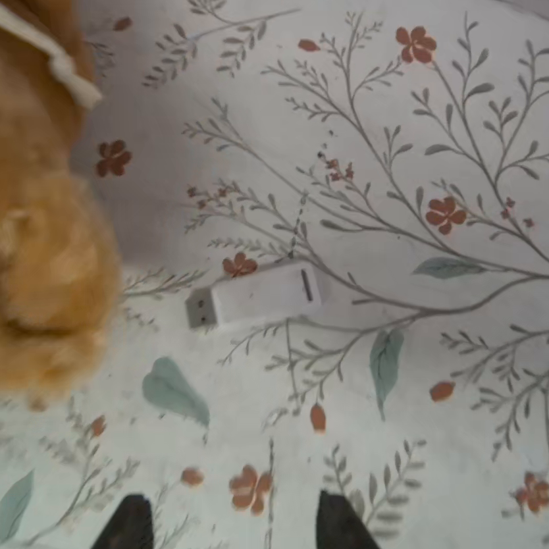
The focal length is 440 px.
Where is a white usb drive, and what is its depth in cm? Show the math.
Pixel: (253, 295)
Edges: (185, 305), (322, 284)
Apparent size = √((322 - 185)² + (305 - 284)²) = 139 px
True size ≈ 5.7 cm
Distance from the camera = focal length · true size / apparent size = 440 · 5.7 / 139 = 18.0 cm
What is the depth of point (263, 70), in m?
0.203
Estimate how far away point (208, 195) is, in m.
0.193
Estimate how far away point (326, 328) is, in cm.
18.2
